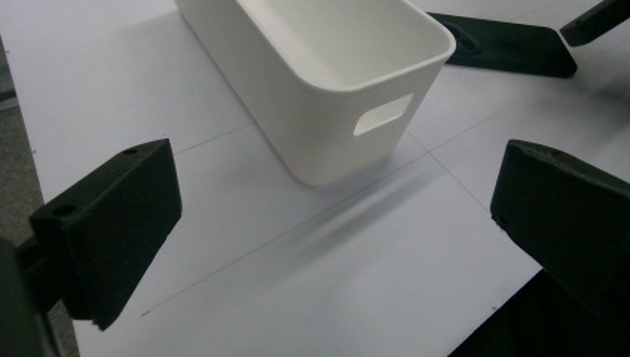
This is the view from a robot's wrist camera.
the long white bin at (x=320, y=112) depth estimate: 0.155 m
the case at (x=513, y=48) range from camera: 0.332 m
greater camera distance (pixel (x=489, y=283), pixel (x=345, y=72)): pixel (x=345, y=72)
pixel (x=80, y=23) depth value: 0.302 m
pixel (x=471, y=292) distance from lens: 0.195 m
